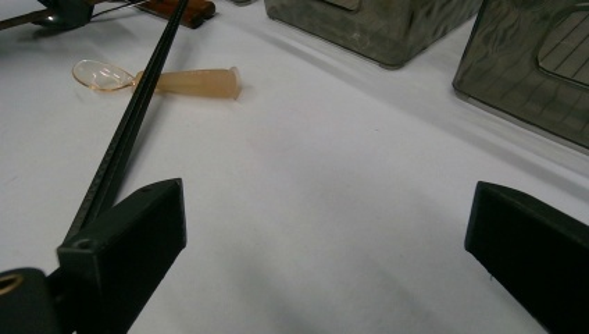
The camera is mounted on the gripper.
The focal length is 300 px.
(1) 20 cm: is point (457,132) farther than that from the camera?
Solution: No.
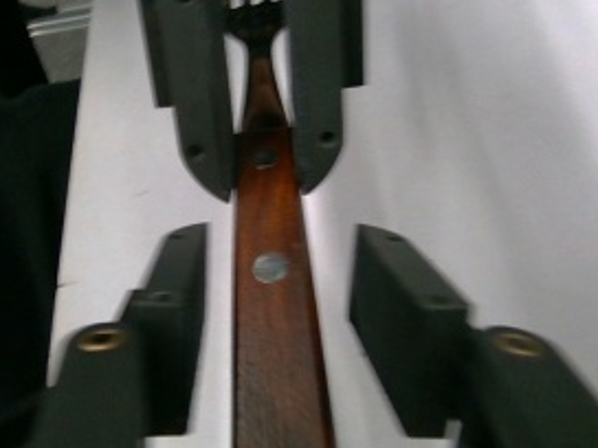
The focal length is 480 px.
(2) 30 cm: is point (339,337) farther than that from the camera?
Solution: No.
